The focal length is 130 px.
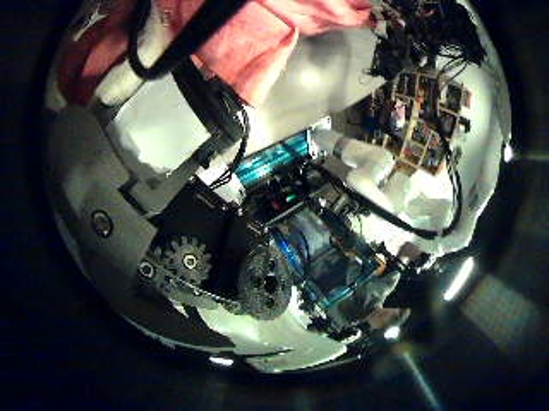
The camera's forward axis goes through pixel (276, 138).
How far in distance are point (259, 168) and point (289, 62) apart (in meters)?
0.370

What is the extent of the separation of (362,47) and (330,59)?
0.228 m

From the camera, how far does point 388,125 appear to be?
4.230 ft

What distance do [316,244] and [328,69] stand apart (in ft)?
2.791

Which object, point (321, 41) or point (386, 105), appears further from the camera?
point (386, 105)

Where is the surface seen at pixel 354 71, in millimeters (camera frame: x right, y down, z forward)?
(296, -258, 411)

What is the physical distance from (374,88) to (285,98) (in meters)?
0.533

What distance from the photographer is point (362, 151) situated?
363mm

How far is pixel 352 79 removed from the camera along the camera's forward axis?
0.422 m

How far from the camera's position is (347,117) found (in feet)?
5.705

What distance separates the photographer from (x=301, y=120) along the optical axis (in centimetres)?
37.9

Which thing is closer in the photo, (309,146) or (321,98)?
(321,98)

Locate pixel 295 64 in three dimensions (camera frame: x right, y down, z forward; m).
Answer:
(0.050, -0.192, 0.304)

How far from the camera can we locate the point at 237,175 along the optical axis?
1.464 ft

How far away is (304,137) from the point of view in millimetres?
534

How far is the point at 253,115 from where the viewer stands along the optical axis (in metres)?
0.305

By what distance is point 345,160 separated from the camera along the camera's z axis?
0.413 m

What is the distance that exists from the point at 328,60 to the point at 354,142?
28.2 centimetres

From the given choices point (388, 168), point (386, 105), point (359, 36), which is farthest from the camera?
point (386, 105)

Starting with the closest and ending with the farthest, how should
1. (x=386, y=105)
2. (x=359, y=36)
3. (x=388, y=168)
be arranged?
1. (x=388, y=168)
2. (x=359, y=36)
3. (x=386, y=105)

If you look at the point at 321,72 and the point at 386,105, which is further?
the point at 386,105

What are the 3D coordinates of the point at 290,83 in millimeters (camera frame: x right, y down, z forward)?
(37, -144, 318)

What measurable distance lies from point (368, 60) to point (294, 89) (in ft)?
1.383
